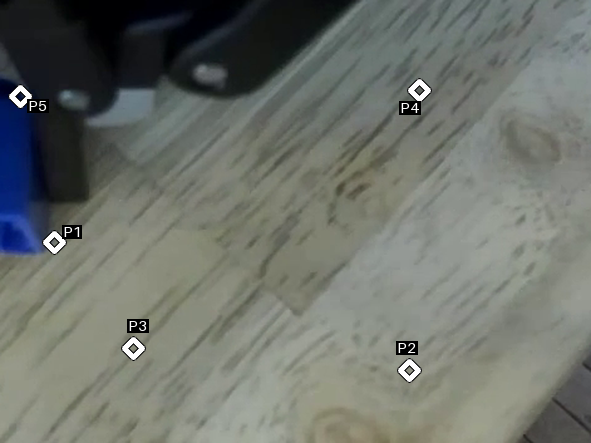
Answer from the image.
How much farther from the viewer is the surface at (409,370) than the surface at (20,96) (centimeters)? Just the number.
3.2
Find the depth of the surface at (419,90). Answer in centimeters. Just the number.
18.5
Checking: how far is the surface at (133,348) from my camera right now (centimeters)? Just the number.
16.2
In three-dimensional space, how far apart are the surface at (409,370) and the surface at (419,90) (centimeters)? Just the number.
5.4
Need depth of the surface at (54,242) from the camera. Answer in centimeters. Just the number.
16.4
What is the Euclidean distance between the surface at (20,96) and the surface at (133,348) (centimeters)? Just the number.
5.0
